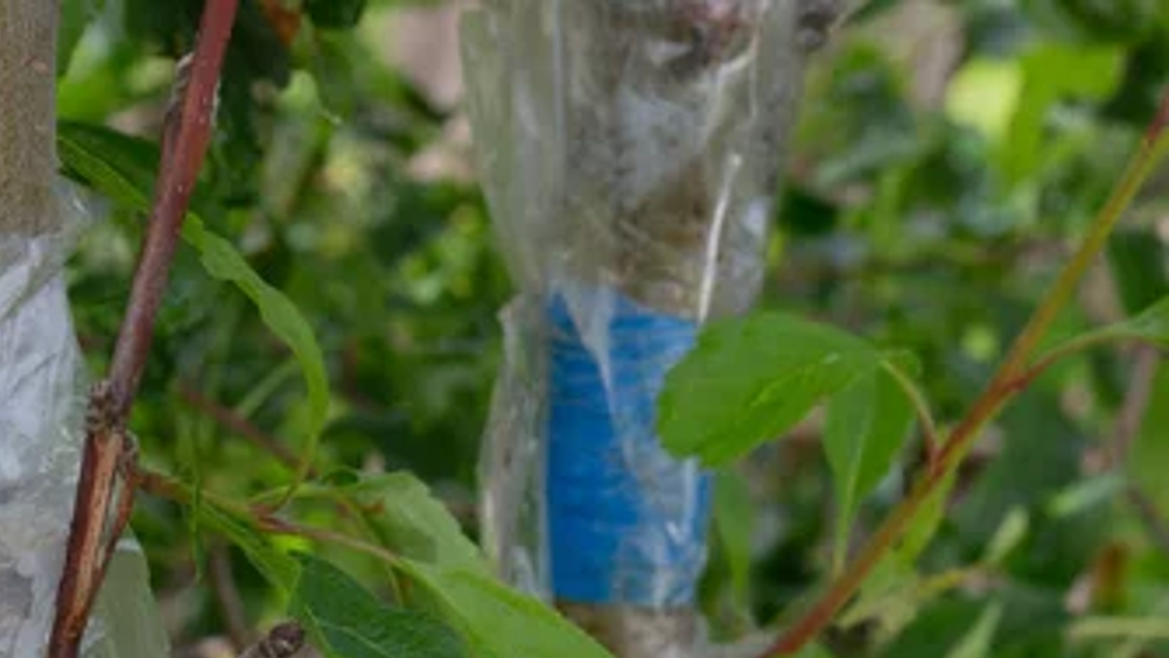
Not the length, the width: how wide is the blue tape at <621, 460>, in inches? approx. 1.0 inches
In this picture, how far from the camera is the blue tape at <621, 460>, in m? approx. 0.557 metres
